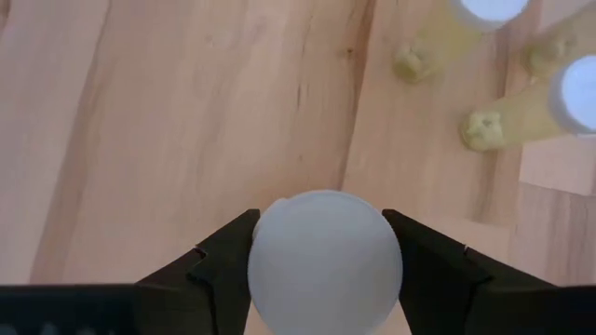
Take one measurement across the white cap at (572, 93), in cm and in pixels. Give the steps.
Actual size ≈ 2.4 cm
Opposite edges: (572, 62), (572, 132)
Apparent size = 132 - 62 = 70 px
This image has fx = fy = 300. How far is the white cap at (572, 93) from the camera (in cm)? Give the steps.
Distance from the camera = focal length · actual size / apparent size = 300 · 2.4 / 70 = 10.3 cm
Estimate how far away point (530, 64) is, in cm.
16.3
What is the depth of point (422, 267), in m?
0.078
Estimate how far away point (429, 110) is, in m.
0.160
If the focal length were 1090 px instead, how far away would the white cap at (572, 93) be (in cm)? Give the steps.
Distance from the camera = focal length · actual size / apparent size = 1090 · 2.4 / 70 = 37.4 cm
